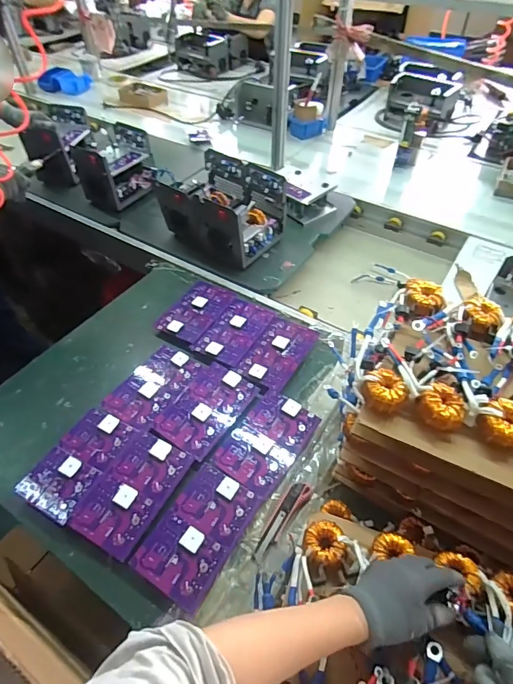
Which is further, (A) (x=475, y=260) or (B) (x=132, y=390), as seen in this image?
(A) (x=475, y=260)

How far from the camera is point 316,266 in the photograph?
4.287 ft

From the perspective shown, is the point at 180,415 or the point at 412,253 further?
the point at 412,253

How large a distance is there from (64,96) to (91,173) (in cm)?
117.9

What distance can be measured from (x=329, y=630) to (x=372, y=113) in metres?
2.067

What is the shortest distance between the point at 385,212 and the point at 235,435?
3.302ft

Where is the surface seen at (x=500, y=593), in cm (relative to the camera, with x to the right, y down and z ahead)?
(31.7, 32.6, 53.3)

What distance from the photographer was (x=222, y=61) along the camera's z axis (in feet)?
7.559

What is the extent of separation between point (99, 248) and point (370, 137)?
139.2 centimetres

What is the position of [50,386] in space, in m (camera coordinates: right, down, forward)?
(-0.452, 0.097, 0.903)

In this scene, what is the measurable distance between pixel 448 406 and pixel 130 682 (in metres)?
0.457

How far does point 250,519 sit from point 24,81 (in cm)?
238.5

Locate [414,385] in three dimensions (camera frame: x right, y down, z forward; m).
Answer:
(0.220, 0.061, 0.574)

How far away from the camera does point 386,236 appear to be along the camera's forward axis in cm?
137.2

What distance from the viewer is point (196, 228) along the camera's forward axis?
45.15 inches

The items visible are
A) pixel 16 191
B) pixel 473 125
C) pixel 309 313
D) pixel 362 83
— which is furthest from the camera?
pixel 362 83

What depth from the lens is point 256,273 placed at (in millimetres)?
1146

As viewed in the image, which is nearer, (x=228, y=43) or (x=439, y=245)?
(x=439, y=245)

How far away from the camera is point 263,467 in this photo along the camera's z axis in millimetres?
748

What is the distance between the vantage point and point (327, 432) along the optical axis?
83.1 centimetres

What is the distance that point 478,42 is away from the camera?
6.834ft

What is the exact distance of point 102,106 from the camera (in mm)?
1995

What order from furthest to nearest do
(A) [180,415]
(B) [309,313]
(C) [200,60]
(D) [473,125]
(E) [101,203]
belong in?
(C) [200,60] > (D) [473,125] > (E) [101,203] > (B) [309,313] > (A) [180,415]
